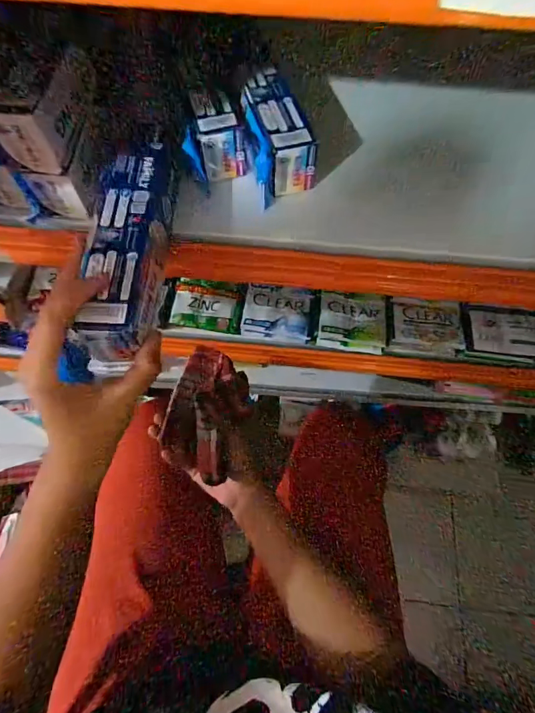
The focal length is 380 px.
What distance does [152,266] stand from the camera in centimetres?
27.0

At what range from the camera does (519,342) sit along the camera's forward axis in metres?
0.453

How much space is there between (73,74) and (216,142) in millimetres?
107

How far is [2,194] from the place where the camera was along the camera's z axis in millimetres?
298

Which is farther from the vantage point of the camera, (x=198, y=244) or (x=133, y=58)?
(x=198, y=244)

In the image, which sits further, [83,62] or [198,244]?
[198,244]

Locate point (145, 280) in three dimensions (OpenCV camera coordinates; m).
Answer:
(-0.084, -0.052, 0.258)

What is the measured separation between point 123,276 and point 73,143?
0.121 meters

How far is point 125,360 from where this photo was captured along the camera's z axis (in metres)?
0.245

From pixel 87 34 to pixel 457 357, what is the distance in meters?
0.482

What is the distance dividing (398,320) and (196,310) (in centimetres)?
26.1

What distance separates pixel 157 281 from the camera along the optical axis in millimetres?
279

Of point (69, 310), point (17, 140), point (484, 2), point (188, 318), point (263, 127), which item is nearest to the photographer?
point (484, 2)

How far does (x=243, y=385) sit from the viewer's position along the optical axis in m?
0.486

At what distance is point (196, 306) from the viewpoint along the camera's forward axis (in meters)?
0.497

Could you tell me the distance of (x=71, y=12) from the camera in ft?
0.824

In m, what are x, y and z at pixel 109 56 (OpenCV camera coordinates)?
(-0.115, -0.219, 0.274)

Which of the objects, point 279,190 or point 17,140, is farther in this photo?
point 279,190

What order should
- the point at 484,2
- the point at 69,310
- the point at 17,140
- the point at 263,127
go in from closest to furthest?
the point at 484,2, the point at 69,310, the point at 17,140, the point at 263,127

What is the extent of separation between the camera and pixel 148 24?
0.909 ft

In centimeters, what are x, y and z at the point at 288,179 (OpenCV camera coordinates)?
(1.8, -14.9, 31.7)

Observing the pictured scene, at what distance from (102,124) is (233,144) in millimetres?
101

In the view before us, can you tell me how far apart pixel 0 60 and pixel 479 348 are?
53.3 centimetres
